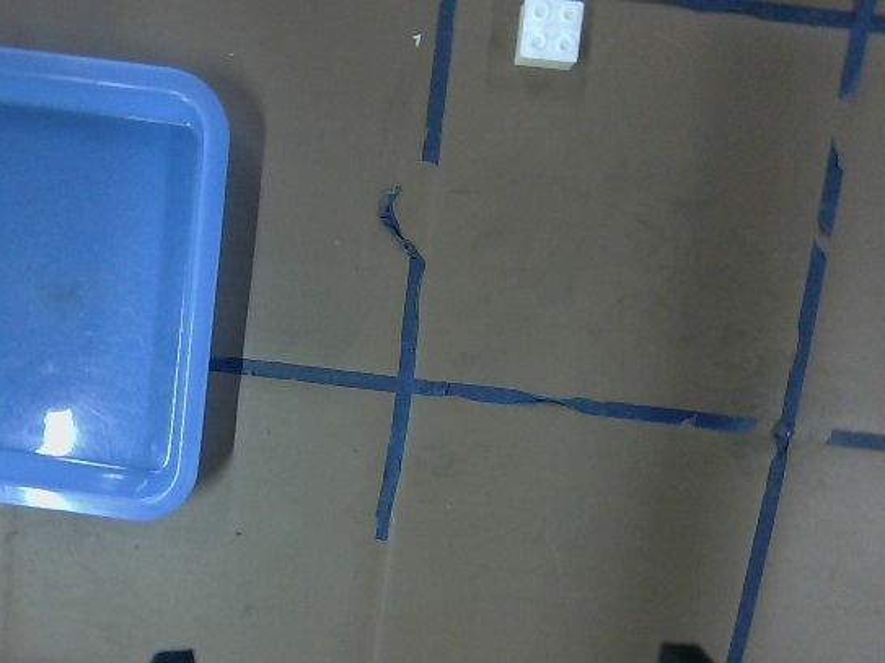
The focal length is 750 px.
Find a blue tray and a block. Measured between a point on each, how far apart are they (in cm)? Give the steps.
Blue tray: at (31, 194), depth ≈ 45.6 cm
Block: at (550, 48), depth ≈ 43.1 cm
Gap across the image ≈ 31.8 cm
Depth gap = 45.6 - 43.1 = 2.5 cm
Distance = √(gap across the image² + depth gap²) = √(31.8² + 2.5²) = 31.9 cm
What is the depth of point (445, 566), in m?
0.48
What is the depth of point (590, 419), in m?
0.47
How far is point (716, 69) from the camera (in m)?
0.43
